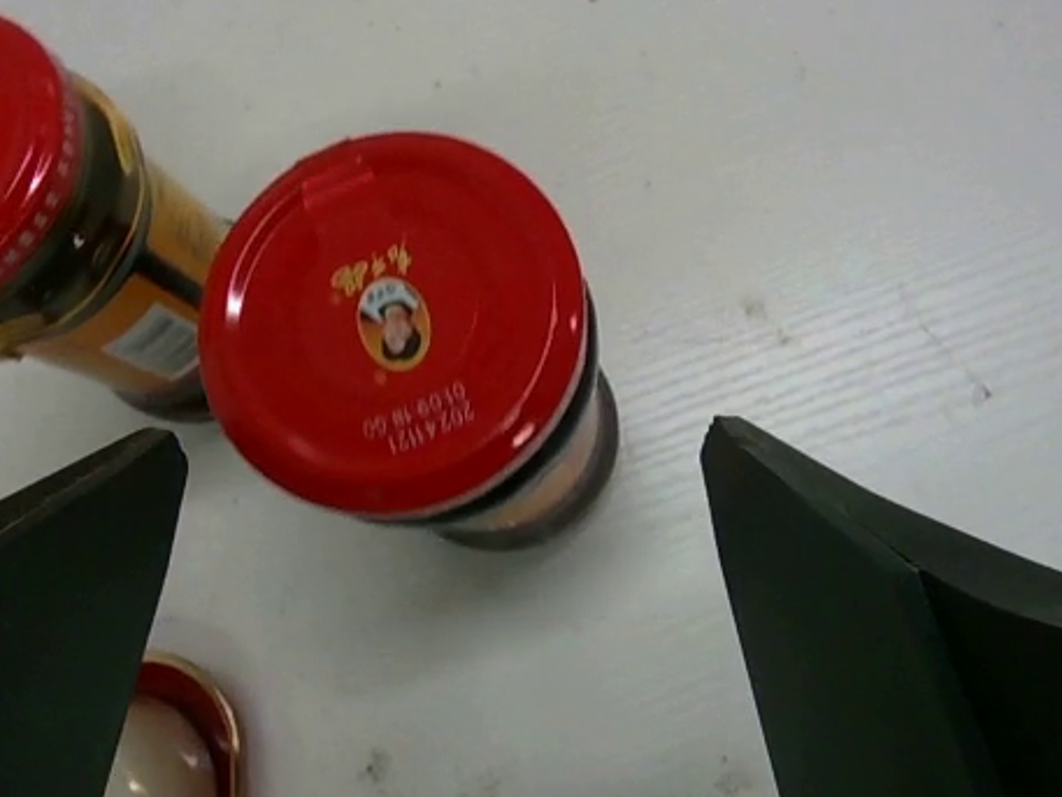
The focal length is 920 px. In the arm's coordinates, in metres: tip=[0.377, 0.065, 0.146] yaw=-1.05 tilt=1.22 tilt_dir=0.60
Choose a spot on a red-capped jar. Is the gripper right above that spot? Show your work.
Red-capped jar: at (398, 331)
Spot straight below the gripper: (440, 444)
Offset right in the picture ≈ -0.005 m
Offset up in the picture ≈ 0.018 m
Picture right, in the arm's axes = (cos(yaw), sin(yaw)) = (cos(-1.05), sin(-1.05)) = (0.498, -0.867)
Picture up, in the arm's axes = (-sin(yaw), cos(yaw)) = (0.867, 0.498)
Move = offset right * picture right + offset up * picture up = -0.005 * (0.498, -0.867) + 0.018 * (0.867, 0.498) = (0.013, 0.013) m
New position = tip + move = (0.377, 0.065) + (0.013, 0.013) = (0.390, 0.078) m
Distance to move = sqrt(0.013^2 + 0.013^2) = 0.018 m
Lined up (within 0.02 m)? 0.018 < 0.02, so yes
